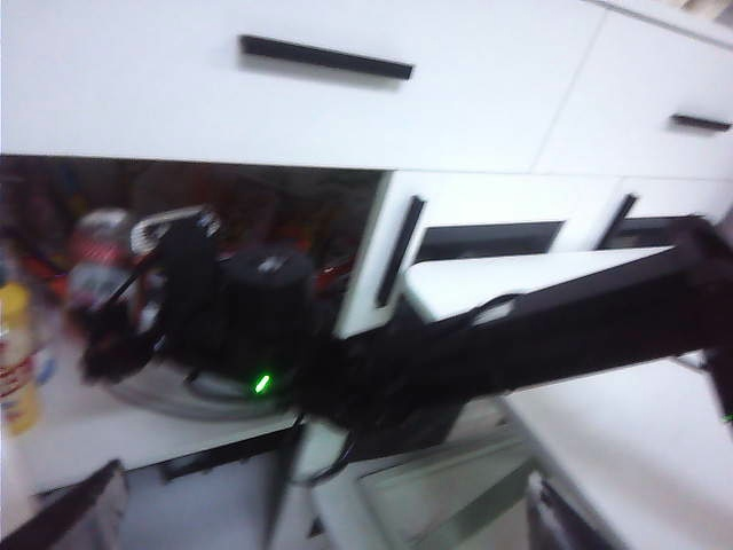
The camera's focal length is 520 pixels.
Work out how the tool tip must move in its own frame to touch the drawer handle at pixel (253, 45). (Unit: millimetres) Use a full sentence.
The arm brings its fingertips to the drawer handle at pixel (253, 45) by translating the gripper 79 mm to the left, 44 mm up and 331 mm forward.

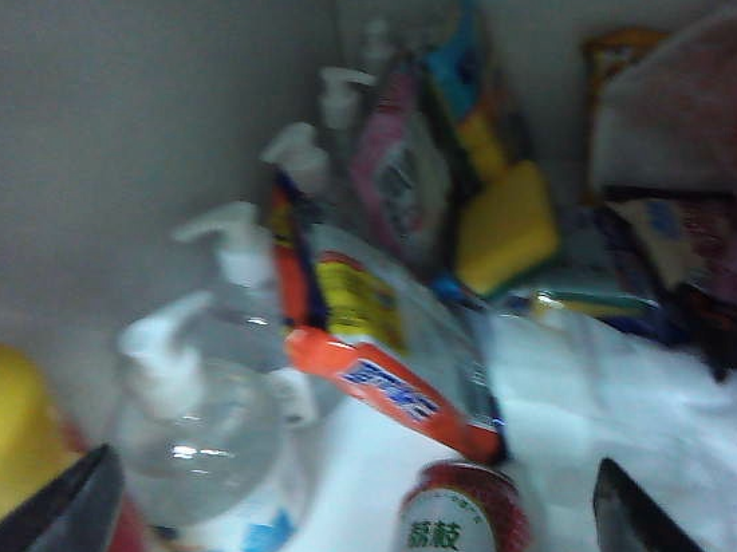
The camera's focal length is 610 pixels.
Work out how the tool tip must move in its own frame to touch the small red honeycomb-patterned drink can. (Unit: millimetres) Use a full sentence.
The arm brings its fingertips to the small red honeycomb-patterned drink can by translating the gripper 30 mm to the right, 164 mm down and 108 mm forward.

